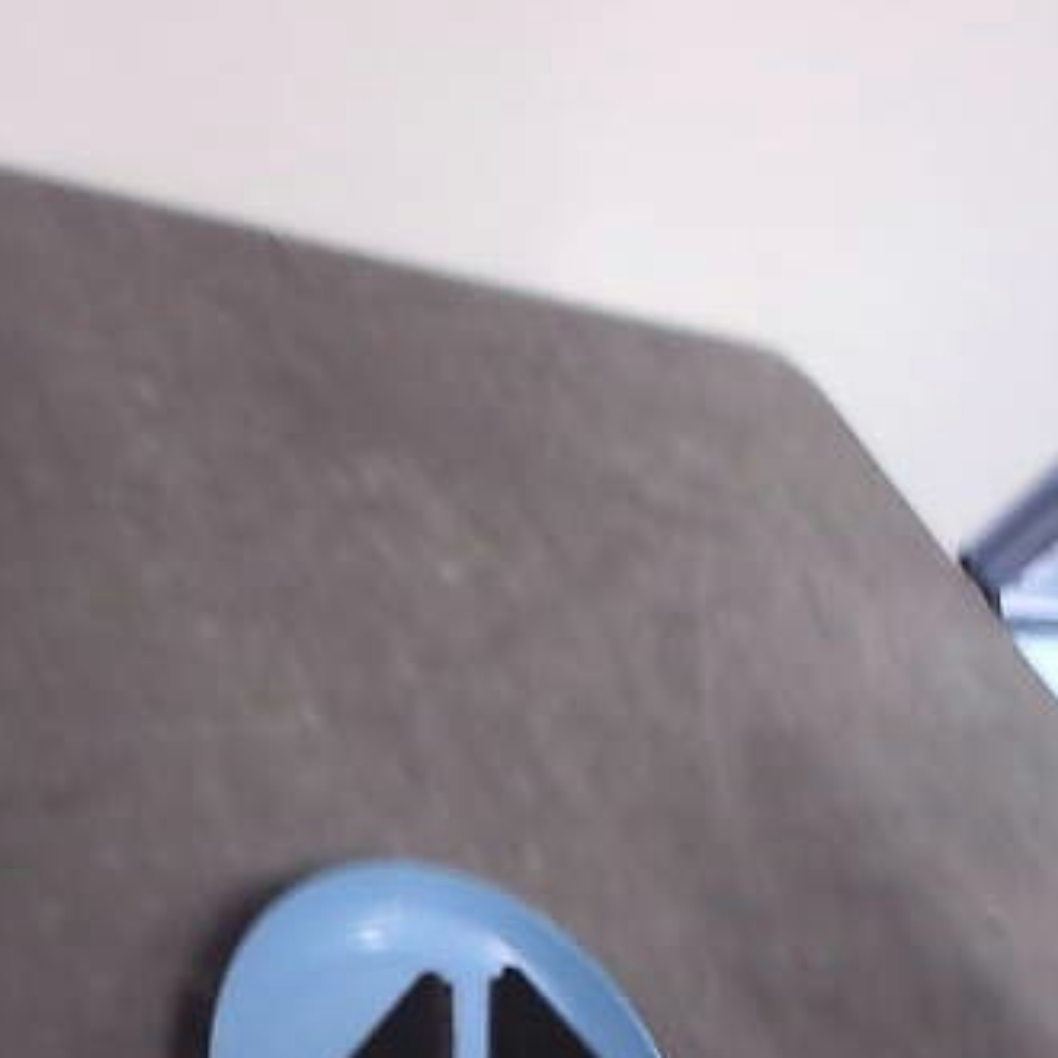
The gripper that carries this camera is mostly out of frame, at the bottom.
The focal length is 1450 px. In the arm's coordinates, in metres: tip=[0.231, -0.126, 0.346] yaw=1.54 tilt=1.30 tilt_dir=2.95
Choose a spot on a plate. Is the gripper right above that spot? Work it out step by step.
Plate: at (309, 1001)
Spot straight below the gripper: below the picture
Error right in the picture ≈ 0.108 m
Error up in the picture ≈ 0.258 m
Picture right, in the arm's axes = (cos(yaw), sin(yaw)) = (cos(1.54), sin(1.54)) = (0.031, 1.000)
Picture up, in the arm's axes = (-sin(yaw), cos(yaw)) = (-1.000, 0.031)
Move = error right × picture right + error up × picture up = 0.108 × (0.031, 1.000) + 0.258 × (-1.000, 0.031) = (-0.255, 0.116) m
Goal = tip + move = (0.231, -0.126) + (-0.255, 0.116) = (-0.024, -0.010) m
Distance to move = √((-0.255)² + 0.116²) = 0.280 m
Lined up (within 0.02 m)? 0.280 ≥ 0.02, so no
